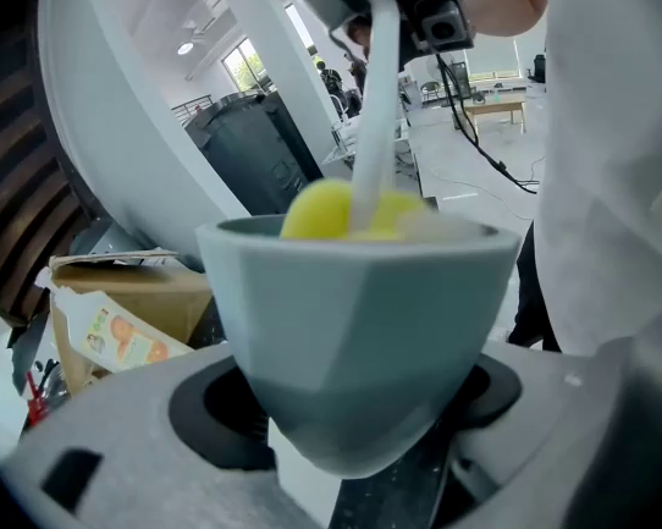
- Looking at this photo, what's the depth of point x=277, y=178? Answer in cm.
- The depth is 96.2cm.
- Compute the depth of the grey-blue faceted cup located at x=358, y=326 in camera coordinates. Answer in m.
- 0.039m from the camera.
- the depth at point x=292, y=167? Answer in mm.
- It's roughly 1094mm from the lens.
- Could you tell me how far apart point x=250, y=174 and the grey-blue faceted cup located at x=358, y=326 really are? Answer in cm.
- They're about 101.9cm apart.
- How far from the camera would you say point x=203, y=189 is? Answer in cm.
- I'd say 58.8cm.
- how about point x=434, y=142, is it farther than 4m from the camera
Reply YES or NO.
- NO
